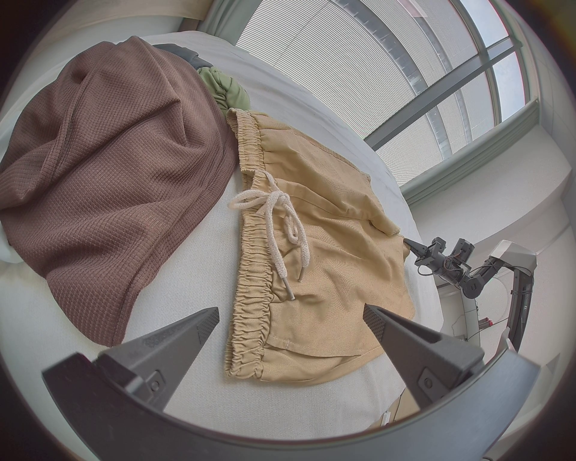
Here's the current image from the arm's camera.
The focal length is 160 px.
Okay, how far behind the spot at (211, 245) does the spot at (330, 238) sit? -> Approximately 89 mm
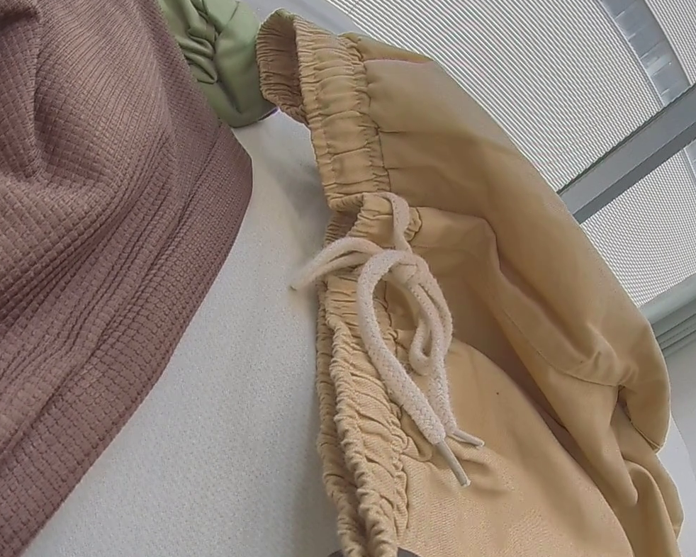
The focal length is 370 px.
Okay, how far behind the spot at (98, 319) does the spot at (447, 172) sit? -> Approximately 68 mm
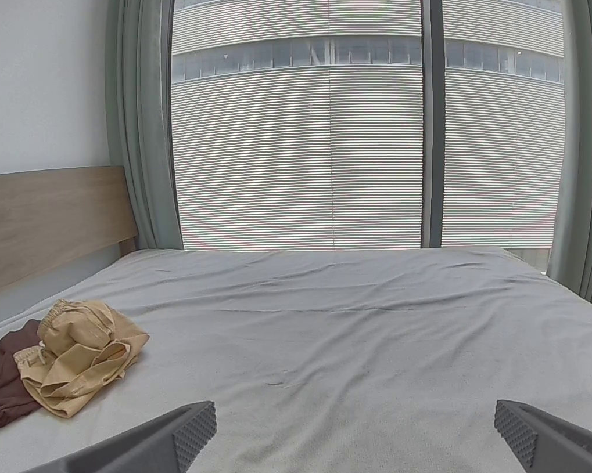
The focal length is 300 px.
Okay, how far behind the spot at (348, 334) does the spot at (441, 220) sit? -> Approximately 677 mm
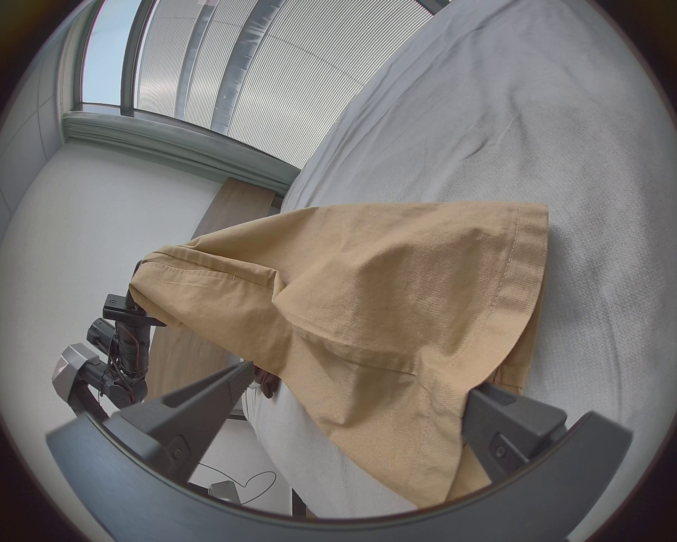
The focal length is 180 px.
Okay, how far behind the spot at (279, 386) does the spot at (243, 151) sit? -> Approximately 631 mm
